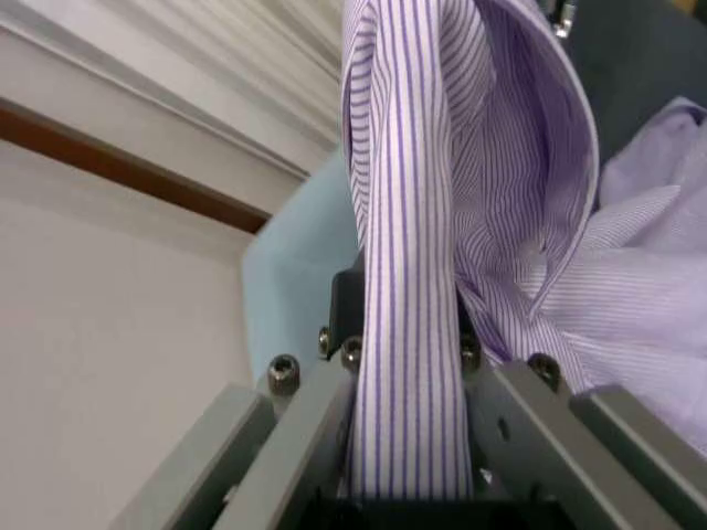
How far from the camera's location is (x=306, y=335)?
647 millimetres

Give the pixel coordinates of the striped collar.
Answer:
[409, 330]
